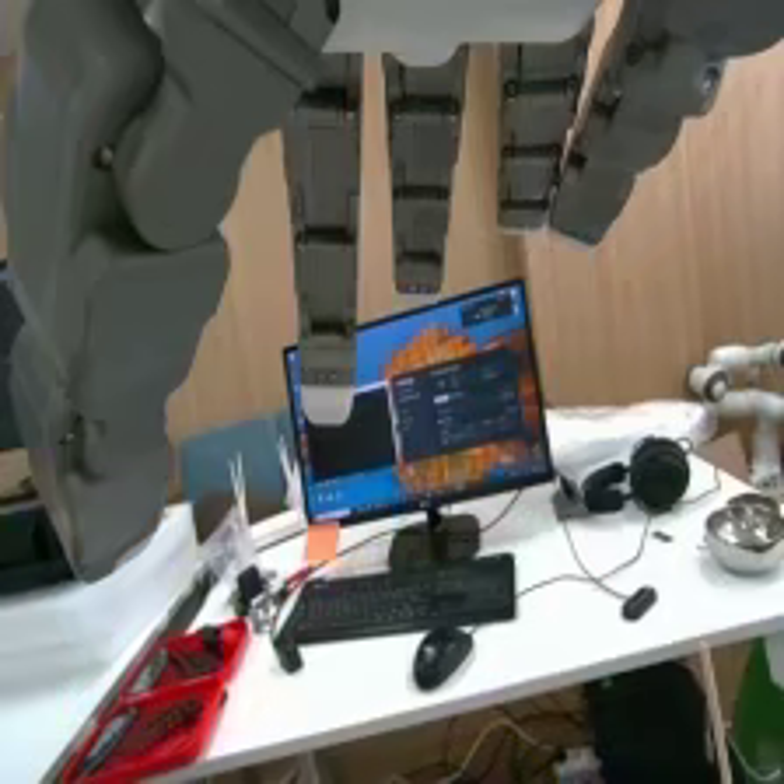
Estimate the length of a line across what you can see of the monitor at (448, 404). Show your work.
Physical span: about 53.1 cm
Opposite edges: (297, 428), (539, 390)
Span in the image = sqrt((539 - 297)^2 + (428 - 390)^2) = 245 px
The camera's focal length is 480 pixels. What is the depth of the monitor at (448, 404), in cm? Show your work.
Distance = focal length * physical span / span in the image = 480 * 53.1 / 245 = 104.0 cm
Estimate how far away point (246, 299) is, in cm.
275.7
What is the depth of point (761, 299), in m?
2.428
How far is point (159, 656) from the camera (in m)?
0.918
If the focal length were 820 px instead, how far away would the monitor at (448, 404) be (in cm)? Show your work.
Distance = focal length * physical span / span in the image = 820 * 53.1 / 245 = 177.7 cm
